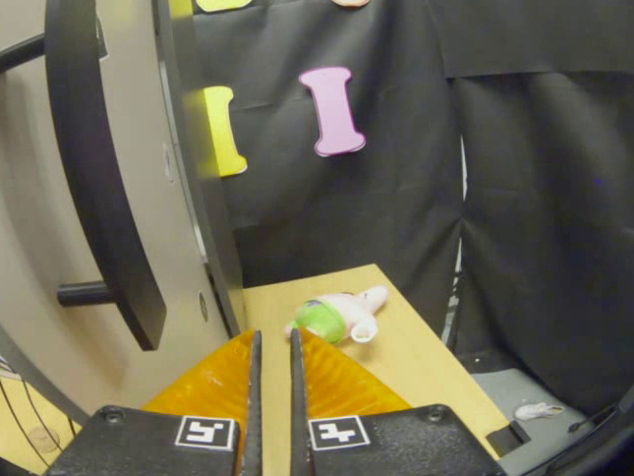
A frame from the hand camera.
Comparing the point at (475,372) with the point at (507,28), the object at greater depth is the point at (475,372).
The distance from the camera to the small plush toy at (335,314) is 645 mm.
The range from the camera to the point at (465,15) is 744 mm.
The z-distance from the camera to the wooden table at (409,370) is 591 mm.
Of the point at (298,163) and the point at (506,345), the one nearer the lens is the point at (298,163).
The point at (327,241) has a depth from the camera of 1063 mm.
